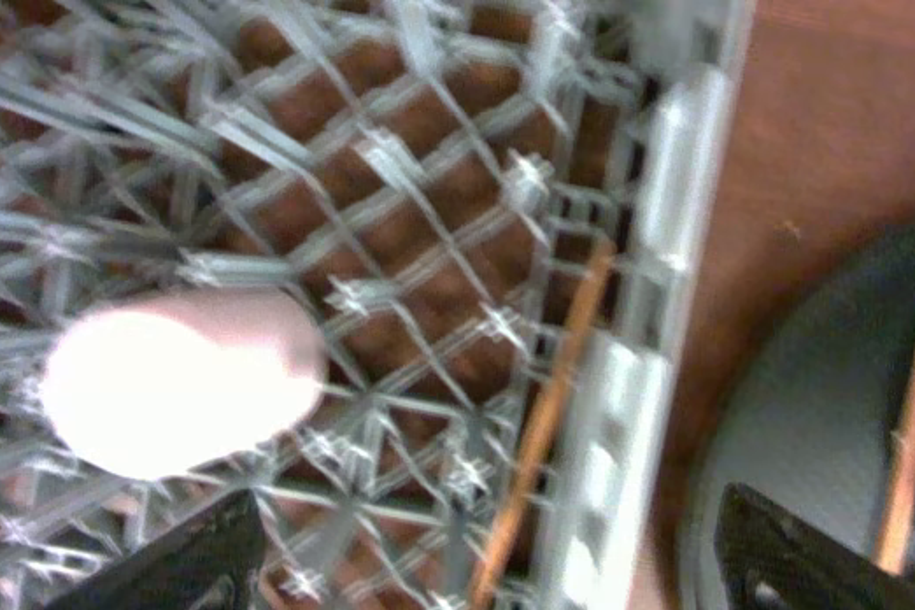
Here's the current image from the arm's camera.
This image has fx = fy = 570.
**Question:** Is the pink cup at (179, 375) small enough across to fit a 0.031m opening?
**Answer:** no

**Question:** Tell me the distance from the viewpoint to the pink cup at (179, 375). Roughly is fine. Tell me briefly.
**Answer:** Approximately 0.18m.

